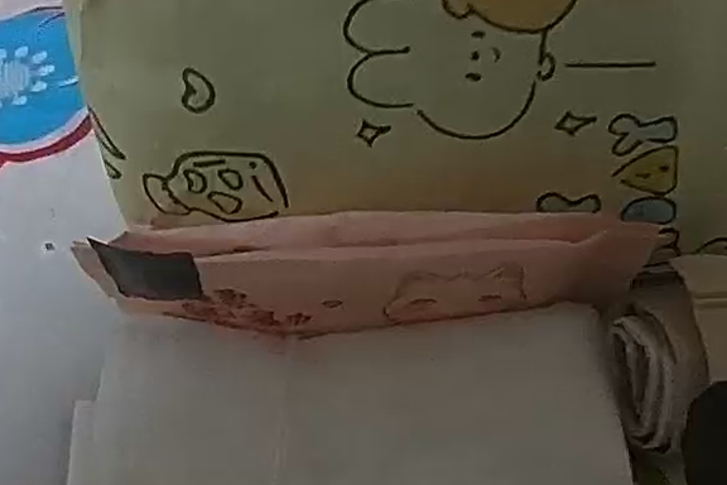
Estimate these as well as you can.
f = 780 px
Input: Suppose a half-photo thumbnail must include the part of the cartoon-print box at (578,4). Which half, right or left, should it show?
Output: Right.
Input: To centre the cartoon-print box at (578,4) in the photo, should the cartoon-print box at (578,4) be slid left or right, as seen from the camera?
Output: Left.
